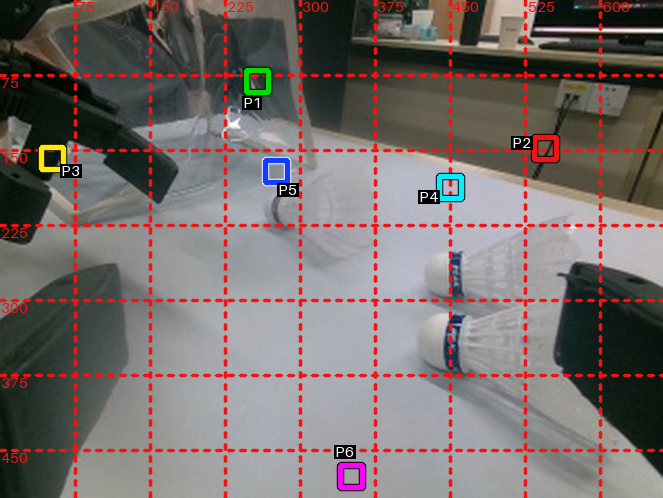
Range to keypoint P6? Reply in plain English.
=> The camera is 0.158 m from keypoint P6.
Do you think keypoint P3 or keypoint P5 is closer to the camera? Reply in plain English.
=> Keypoint P3 is nearer the lens.
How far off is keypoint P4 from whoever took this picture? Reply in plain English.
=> 0.442 m.
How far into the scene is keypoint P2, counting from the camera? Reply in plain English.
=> Around 1.404 m.
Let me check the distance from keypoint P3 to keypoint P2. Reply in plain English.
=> Around 1.441 m.
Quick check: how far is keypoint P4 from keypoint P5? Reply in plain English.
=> roughly 0.173 m
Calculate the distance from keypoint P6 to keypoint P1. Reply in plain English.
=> 0.353 m or so.
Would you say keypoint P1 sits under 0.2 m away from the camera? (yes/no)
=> no
